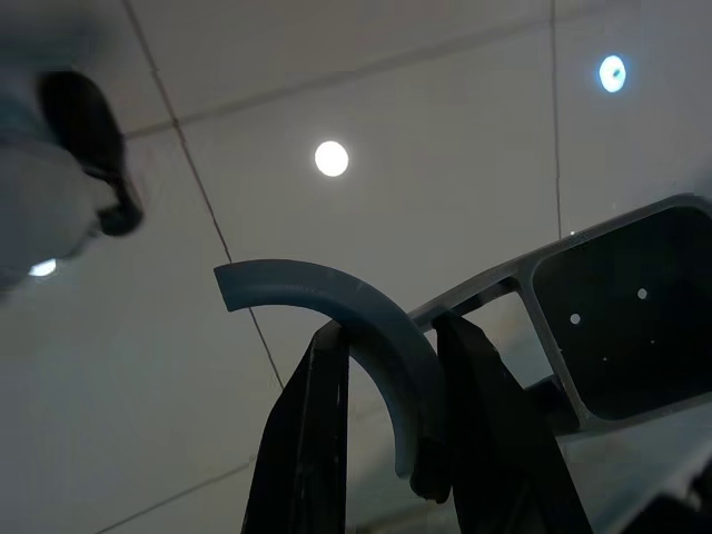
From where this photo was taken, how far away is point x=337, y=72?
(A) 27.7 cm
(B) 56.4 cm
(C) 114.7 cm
(B) 56.4 cm
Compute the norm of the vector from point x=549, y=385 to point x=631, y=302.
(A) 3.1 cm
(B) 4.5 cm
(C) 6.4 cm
(A) 3.1 cm
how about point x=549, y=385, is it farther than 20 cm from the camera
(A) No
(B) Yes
(A) No
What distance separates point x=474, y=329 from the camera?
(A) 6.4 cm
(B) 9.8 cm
(B) 9.8 cm
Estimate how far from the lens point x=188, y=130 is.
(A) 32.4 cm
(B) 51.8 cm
(B) 51.8 cm
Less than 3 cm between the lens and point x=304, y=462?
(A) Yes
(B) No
(B) No
